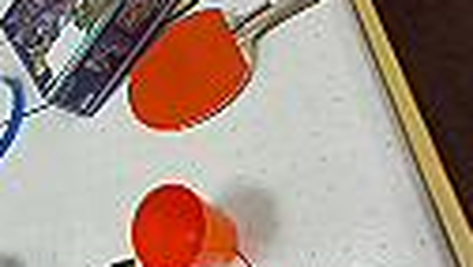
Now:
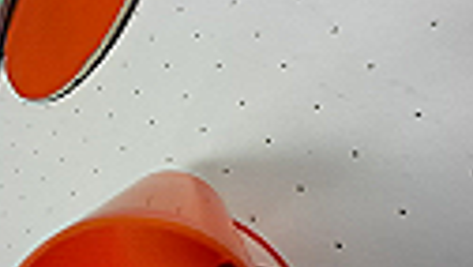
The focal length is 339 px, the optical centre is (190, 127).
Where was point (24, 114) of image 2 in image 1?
[132, 127]
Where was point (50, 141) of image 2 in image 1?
[147, 155]
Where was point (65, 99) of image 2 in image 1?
[164, 135]
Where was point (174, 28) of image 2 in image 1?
[249, 132]
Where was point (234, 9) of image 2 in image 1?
[287, 143]
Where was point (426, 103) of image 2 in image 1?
[352, 247]
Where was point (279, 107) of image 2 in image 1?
[288, 212]
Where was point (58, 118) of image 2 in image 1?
[156, 144]
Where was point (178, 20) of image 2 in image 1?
[253, 129]
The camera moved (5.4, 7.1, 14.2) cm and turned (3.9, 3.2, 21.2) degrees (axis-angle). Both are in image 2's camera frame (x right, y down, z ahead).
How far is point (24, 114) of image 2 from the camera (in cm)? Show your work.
Same point in image 1: (132, 127)
Lens distortion: small
Corrected for the turn = (132, 127) rotated by (-3.9, -3.2, -21.2) degrees = (121, 175)
Parallax in x = 121 − 24 = 97 px
Pixels from centre = 121 − 190 = -69 px
Depth = (focal length × move right − pixels from centre × move ahead) / parallax = (339 × 5.4 − (-69) × 14.2) / 97 = (1830.6 − (-979.8)) / 97 = 2810.4 / 97 = 29.0 cm
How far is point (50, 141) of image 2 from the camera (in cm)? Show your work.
Same point in image 1: (147, 155)
Lens distortion: small
Corrected for the turn = (147, 155) rotated by (-3.9, -3.2, -21.2) degrees = (145, 196)
Parallax in x = 145 − 50 = 95 px
Pixels from centre = 145 − 190 = -45 px
Depth = (focal length × move right − pixels from centre × move ahead) / parallax = (339 × 5.4 − (-45) × 14.2) / 95 = (1830.6 − (-639)) / 95 = 2469.6 / 95 = 26.0 cm
